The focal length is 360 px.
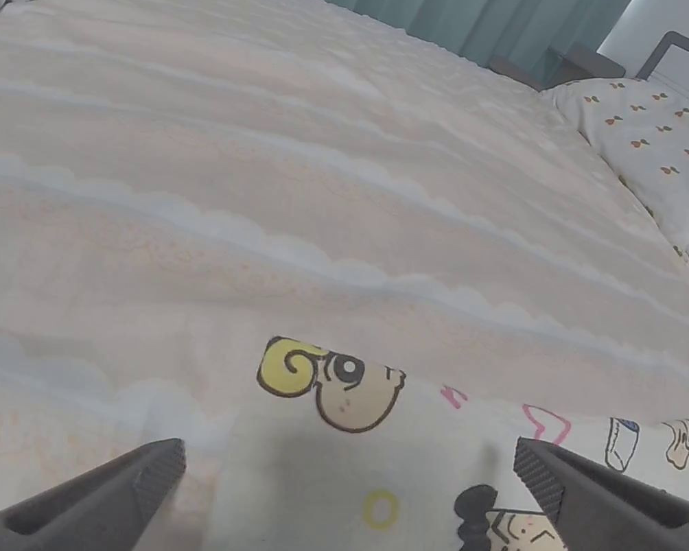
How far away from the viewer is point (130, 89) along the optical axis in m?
0.186

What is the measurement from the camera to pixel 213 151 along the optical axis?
0.170 m

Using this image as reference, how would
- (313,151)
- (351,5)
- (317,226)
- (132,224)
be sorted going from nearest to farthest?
(132,224), (317,226), (313,151), (351,5)

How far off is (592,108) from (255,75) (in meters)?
0.858

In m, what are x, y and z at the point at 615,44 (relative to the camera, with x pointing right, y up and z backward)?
(1.006, 0.853, -0.968)

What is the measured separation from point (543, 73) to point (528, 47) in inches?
5.30

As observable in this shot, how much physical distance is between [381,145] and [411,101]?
13.3 cm

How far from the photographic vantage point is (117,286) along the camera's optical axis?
10.6 centimetres

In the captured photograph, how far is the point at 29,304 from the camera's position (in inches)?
3.53

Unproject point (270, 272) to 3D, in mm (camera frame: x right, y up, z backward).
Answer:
(-28, 1, -134)

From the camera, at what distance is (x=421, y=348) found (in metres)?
0.134

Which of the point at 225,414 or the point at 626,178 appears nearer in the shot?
the point at 225,414

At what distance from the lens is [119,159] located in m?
0.144

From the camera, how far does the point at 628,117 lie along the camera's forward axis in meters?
0.660

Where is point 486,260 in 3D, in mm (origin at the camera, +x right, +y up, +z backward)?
(82, 9, -198)

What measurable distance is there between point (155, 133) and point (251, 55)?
16.7 centimetres

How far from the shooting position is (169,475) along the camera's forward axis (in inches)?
2.93

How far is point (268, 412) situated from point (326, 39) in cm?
47.9

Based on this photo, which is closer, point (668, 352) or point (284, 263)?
point (284, 263)

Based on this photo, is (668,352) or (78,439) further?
(668,352)

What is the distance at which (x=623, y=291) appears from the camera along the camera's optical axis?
0.259 metres

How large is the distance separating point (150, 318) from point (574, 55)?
1.594 meters

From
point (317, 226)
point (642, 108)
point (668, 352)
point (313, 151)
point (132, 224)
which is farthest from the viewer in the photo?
point (642, 108)
